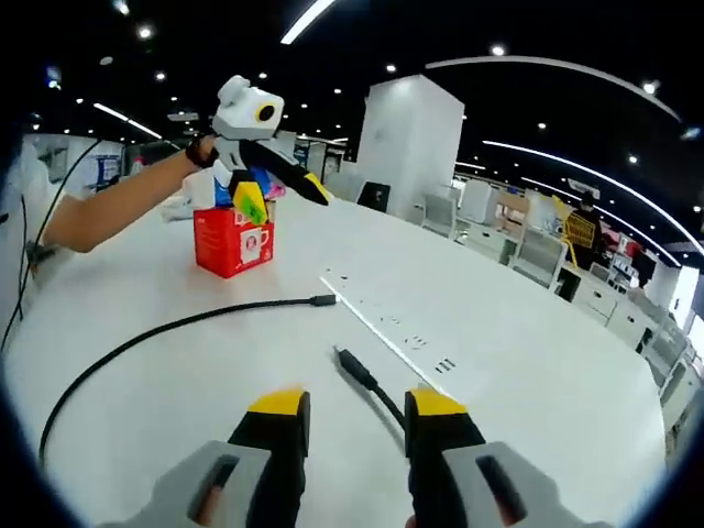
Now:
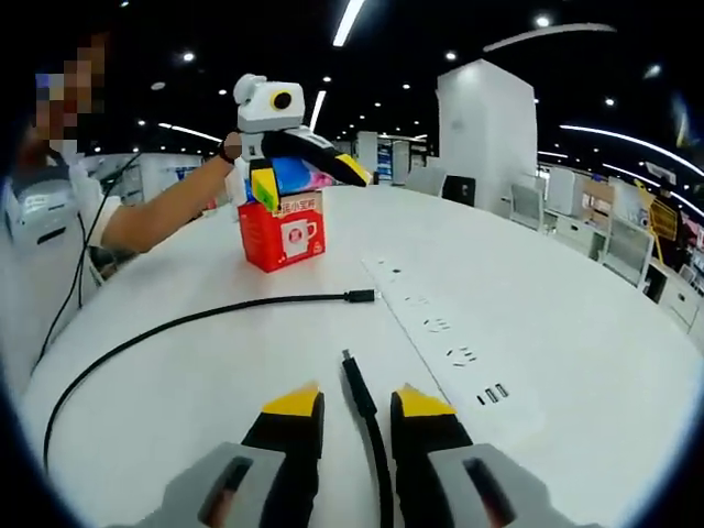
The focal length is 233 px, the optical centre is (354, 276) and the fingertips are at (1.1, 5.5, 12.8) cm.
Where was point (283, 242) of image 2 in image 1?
[241, 249]
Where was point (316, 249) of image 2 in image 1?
[266, 255]
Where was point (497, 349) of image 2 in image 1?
[446, 341]
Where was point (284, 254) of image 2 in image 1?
[240, 261]
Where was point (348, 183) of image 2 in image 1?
[311, 200]
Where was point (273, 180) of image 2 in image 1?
[260, 194]
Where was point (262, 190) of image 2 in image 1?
[249, 203]
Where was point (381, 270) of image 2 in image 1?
[329, 276]
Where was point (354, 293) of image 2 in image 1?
[319, 297]
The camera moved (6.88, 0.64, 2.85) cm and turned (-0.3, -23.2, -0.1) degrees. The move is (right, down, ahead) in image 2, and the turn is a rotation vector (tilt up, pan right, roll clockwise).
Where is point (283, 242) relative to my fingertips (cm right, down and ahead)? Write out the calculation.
In image 1: (241, 249)
Lens distortion: too large to triangulate
Depth by eye ≈ 31.1 cm
Right of the camera ≈ -9.9 cm
Down from the camera ≈ -4.8 cm
Offset = (right, down, depth) − fingertips = (-9.9, -4.8, 31.1) − (1.1, 5.5, 12.8) = (-11.0, -10.3, 18.3) cm
Would the fingertips close on that exact spot? no
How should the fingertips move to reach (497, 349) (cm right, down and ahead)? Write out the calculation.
In image 1: (446, 341)
Lens distortion: too large to triangulate
Depth by eye ≈ 16.6 cm
Right of the camera ≈ 12.4 cm
Down from the camera ≈ 6.2 cm
Offset = (right, down, depth) − fingertips = (12.4, 6.2, 16.6) − (1.1, 5.5, 12.8) = (11.3, 0.7, 3.8) cm
Would the fingertips close on that exact spot? no
